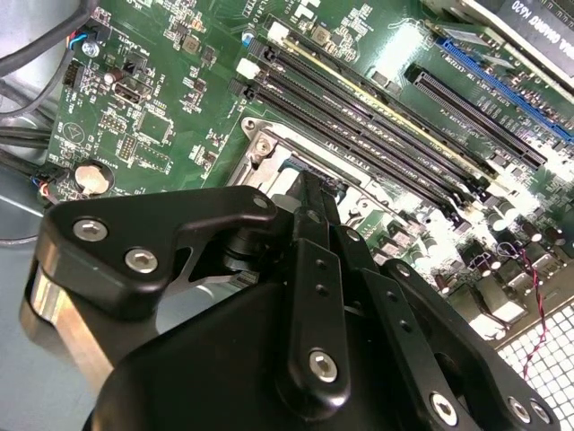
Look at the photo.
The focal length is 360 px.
Prompt: the depth at the surface at 86,172? (Unit: millimeters) Digits only.
Response: 209

Prompt: Along the viewing direction, how far away is the surface at 461,215? (Unit: millimeters) Digits only.
Response: 206

Prompt: Camera distance of the surface at 309,157? (Unit: millimeters) Digits only.
Response: 199

